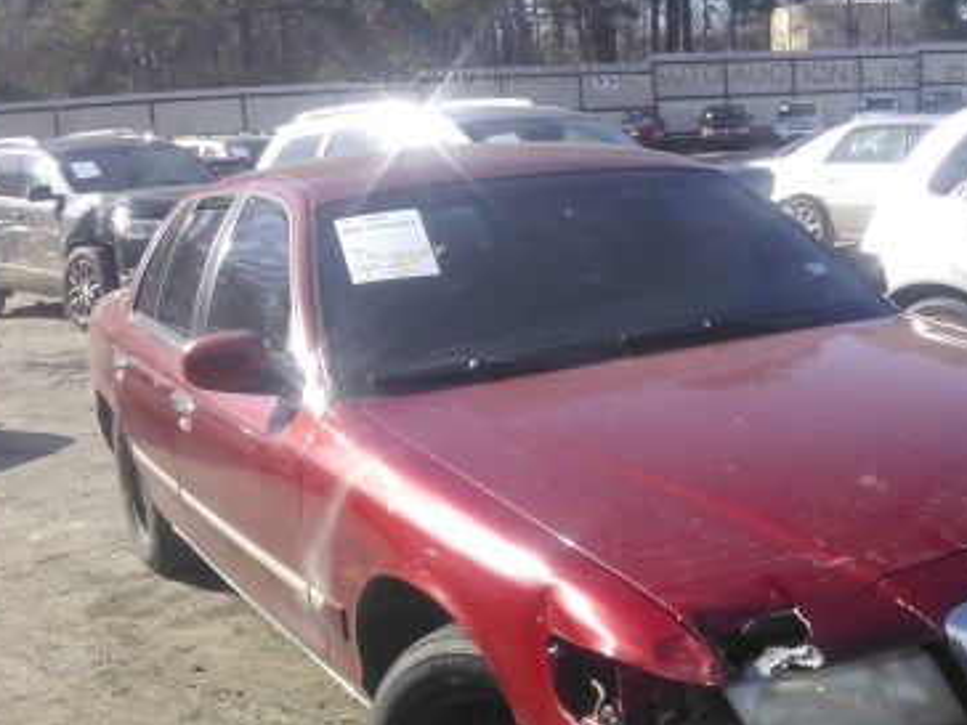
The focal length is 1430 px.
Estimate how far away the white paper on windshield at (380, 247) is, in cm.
387.9
